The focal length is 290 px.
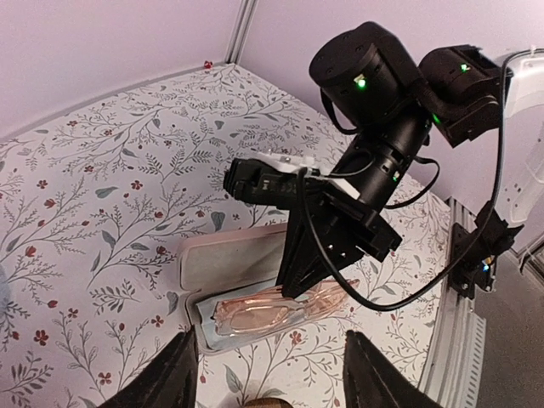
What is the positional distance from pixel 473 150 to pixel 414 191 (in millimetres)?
196

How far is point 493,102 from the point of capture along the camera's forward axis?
0.173 metres

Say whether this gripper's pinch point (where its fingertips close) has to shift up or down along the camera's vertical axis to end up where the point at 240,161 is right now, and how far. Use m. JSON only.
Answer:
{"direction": "up", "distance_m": 0.076}

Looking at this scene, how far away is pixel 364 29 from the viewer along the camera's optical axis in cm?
18.6

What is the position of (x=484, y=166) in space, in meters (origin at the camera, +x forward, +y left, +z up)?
(0.578, -0.533, 0.083)

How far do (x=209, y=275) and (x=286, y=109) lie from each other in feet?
1.577

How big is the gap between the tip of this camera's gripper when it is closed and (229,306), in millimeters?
137

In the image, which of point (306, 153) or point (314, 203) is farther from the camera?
point (306, 153)

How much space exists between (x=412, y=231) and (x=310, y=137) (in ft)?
0.937

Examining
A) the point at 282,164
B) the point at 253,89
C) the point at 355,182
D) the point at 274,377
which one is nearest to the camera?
the point at 282,164

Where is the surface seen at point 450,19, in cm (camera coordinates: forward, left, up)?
(46.1, -39.4, 39.4)

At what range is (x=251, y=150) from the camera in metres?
0.507

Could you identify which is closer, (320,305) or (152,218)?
(320,305)

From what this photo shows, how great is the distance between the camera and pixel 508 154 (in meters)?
0.522

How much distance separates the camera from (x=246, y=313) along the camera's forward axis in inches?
8.92

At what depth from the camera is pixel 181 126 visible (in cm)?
49.1

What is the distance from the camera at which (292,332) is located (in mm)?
307

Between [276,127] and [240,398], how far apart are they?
49.5 cm

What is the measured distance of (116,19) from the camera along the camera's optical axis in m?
0.419

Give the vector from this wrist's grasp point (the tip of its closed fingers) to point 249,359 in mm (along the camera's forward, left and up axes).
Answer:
(178, 21, -115)

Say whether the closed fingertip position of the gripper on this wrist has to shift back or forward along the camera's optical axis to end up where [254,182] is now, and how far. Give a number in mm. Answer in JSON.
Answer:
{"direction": "forward", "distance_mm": 87}

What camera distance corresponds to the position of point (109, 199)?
34.4 centimetres

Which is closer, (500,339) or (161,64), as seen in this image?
(500,339)

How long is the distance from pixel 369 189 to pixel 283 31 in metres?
0.646

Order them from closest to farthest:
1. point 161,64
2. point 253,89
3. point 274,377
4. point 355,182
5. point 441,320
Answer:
point 355,182, point 274,377, point 441,320, point 161,64, point 253,89

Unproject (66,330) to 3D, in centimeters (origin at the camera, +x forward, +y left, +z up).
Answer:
(22.2, 20.4, -13.1)

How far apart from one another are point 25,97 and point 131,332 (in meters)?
0.429
